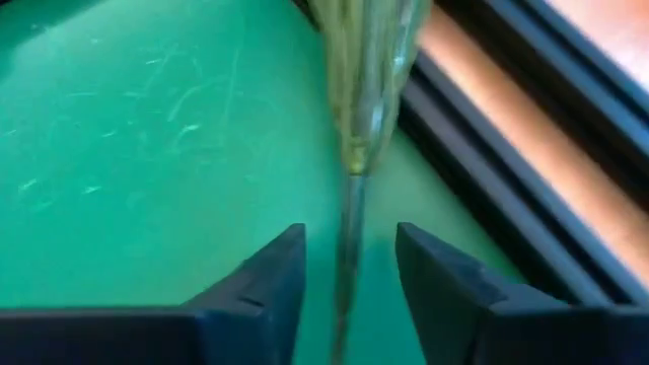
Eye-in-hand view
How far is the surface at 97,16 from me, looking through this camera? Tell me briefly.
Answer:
Roughly 16.4 cm from the viewpoint.
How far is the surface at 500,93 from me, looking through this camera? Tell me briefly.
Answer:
Roughly 13.7 cm from the viewpoint.
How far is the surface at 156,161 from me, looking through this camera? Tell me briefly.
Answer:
Roughly 14.4 cm from the viewpoint.
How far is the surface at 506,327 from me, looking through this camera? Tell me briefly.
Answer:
Roughly 5.6 cm from the viewpoint.
